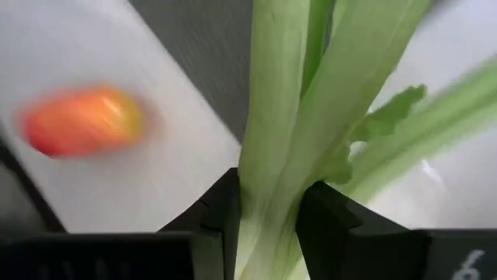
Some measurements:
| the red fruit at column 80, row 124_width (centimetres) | 5.7 |
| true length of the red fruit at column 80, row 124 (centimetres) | 10.5 |
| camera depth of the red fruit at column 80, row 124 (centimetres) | 20.5 |
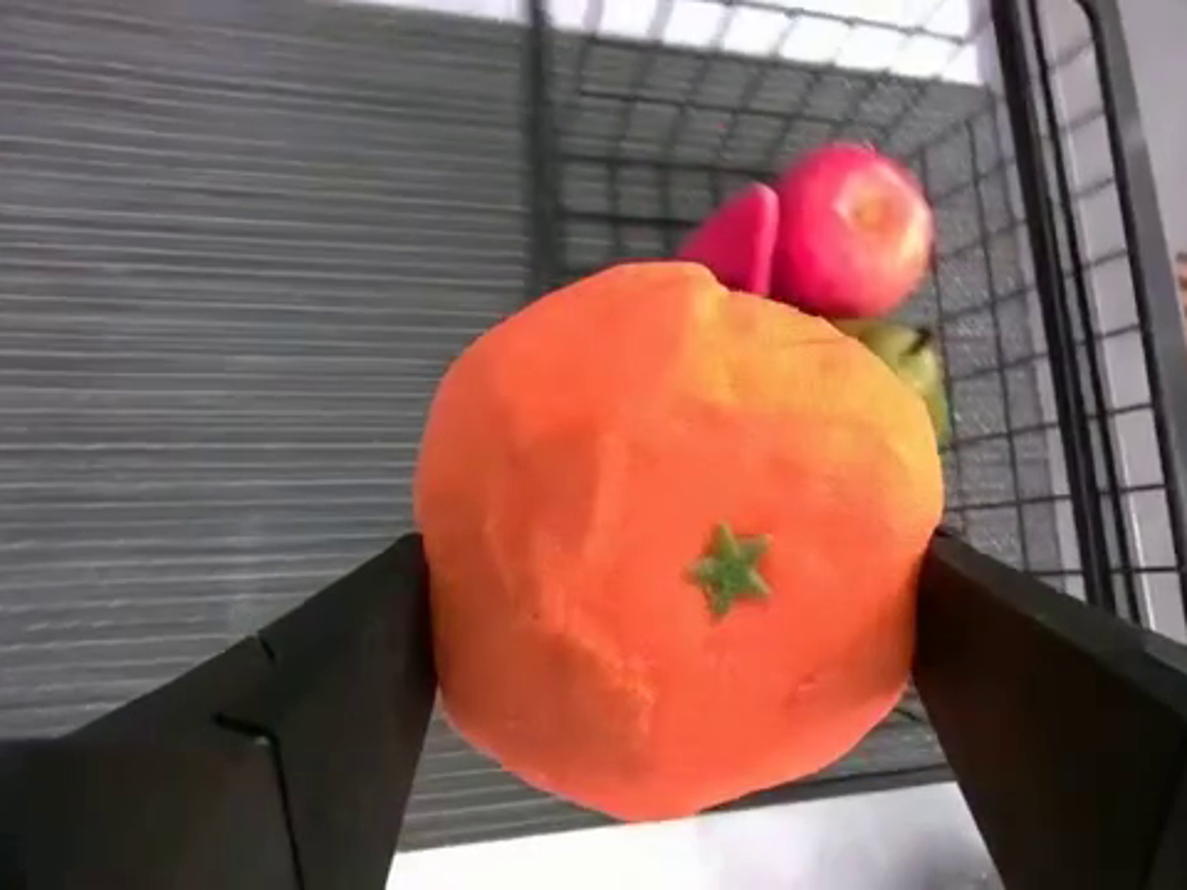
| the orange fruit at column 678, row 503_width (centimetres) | 6.2 |
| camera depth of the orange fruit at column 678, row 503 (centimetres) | 9.0 |
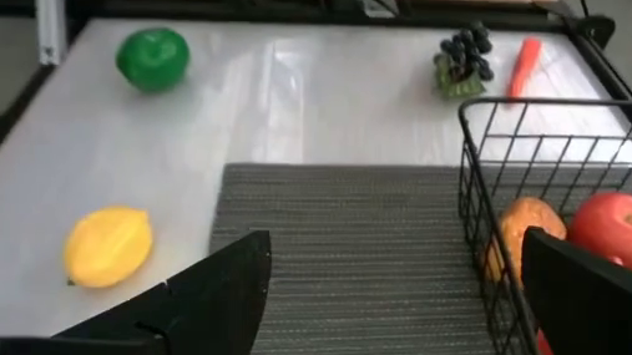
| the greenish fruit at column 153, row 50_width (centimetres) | 7.9 |
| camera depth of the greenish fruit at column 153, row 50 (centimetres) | 44.5 |
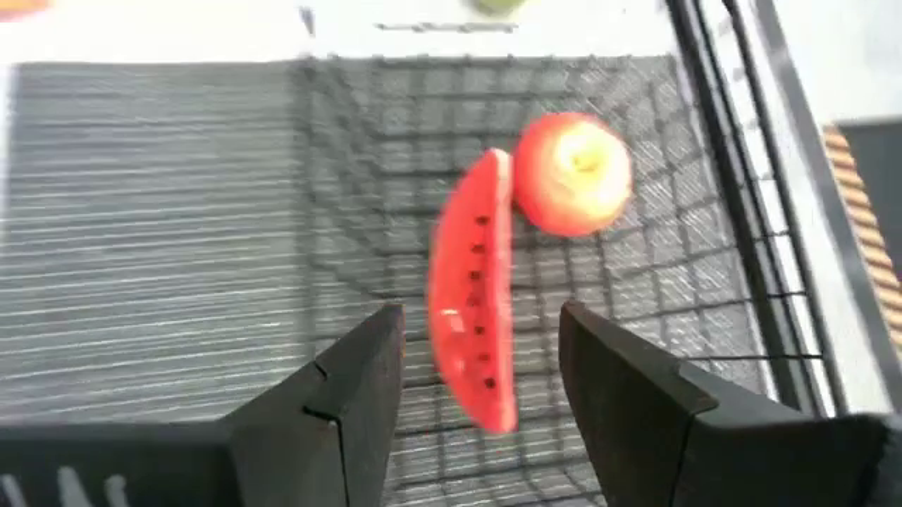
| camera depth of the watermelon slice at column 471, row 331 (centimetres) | 25.7 |
